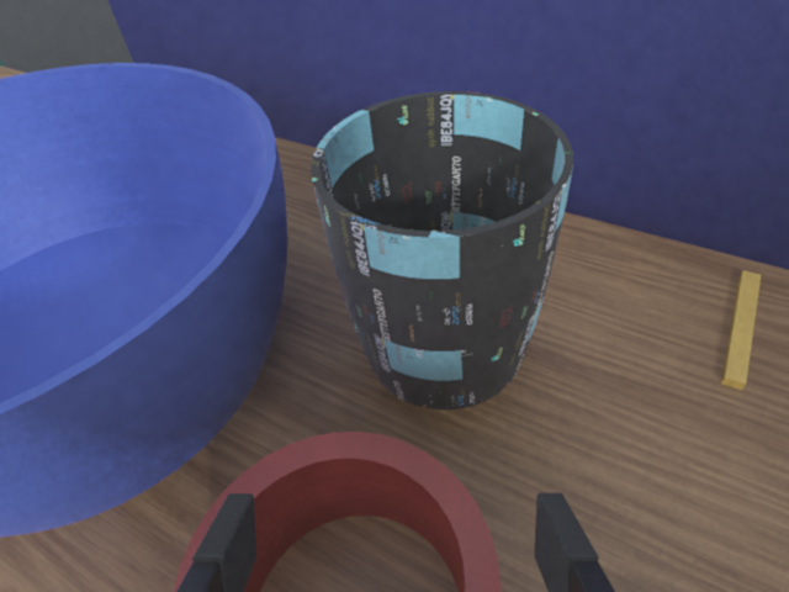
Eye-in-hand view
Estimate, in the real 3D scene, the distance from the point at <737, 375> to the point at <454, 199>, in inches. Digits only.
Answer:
5.9
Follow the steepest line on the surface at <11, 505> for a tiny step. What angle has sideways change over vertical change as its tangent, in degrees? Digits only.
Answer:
13
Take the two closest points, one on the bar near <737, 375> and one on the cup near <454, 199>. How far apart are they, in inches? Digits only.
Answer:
3.4
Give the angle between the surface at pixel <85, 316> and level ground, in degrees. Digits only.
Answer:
0
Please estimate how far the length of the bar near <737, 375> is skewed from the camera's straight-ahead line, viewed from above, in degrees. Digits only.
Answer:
33
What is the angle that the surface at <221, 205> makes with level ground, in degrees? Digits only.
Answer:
70
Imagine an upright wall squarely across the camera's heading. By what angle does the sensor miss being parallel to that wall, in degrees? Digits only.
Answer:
46
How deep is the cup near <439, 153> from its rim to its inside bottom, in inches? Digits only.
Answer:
4.1
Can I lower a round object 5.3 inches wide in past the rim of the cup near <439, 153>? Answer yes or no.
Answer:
no
